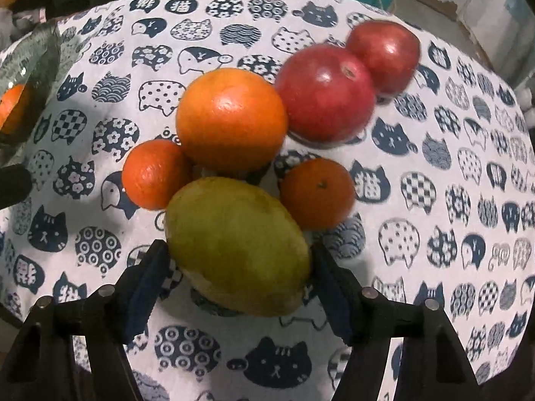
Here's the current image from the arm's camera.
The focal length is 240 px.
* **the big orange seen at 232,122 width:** 61 mm
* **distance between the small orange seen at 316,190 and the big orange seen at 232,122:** 56 mm
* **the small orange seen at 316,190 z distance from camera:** 117 mm
